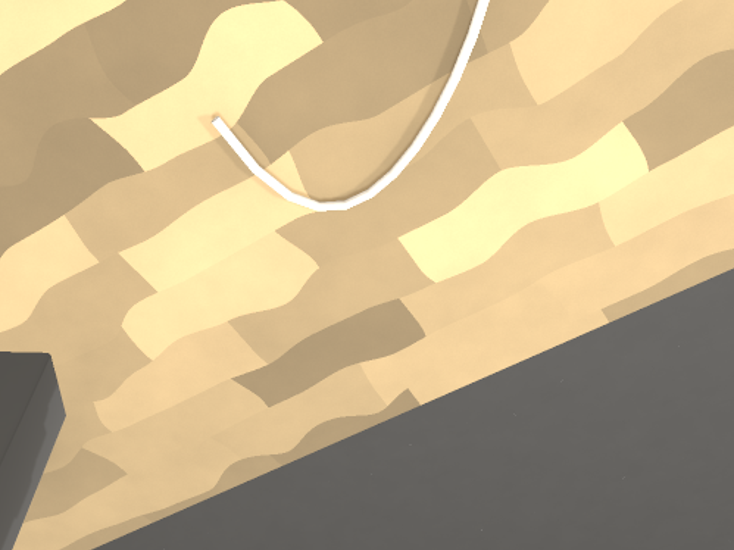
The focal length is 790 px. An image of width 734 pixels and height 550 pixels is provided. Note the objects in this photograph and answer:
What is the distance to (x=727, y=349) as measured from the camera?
1.555m

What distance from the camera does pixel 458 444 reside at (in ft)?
5.537

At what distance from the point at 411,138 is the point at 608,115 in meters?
0.086

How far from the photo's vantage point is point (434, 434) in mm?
1667

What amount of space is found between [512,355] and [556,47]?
0.557ft

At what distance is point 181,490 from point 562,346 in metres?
1.156

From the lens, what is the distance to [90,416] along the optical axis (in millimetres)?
451

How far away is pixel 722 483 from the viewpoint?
70.23 inches

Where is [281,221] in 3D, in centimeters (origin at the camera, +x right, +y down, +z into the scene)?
(-4.1, -2.6, 37.9)

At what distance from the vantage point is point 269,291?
403mm

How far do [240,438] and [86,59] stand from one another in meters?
0.237

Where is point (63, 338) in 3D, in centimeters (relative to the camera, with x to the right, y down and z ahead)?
(-16.4, 3.5, 41.6)

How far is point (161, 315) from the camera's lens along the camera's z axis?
0.409 meters

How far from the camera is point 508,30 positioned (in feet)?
1.084

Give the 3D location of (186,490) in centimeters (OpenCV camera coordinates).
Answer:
(-11.5, 13.7, 49.1)

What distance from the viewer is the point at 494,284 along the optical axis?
0.406 metres
